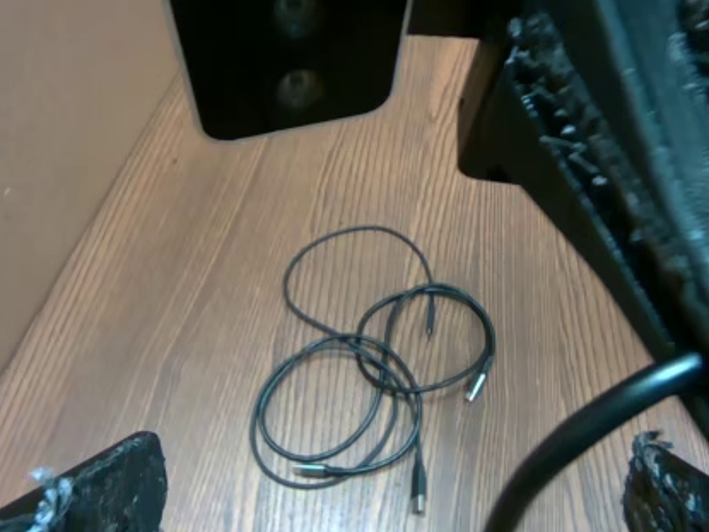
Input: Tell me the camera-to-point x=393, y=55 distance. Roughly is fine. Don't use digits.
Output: Eleven centimetres
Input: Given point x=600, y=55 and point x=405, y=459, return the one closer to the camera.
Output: Point x=600, y=55
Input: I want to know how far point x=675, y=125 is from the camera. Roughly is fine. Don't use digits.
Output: Seven centimetres
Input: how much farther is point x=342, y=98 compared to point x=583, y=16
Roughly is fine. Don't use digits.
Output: Four centimetres
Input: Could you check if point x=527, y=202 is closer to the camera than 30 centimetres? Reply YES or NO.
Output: NO
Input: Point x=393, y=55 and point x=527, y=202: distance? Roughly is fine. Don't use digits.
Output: Fifty-seven centimetres
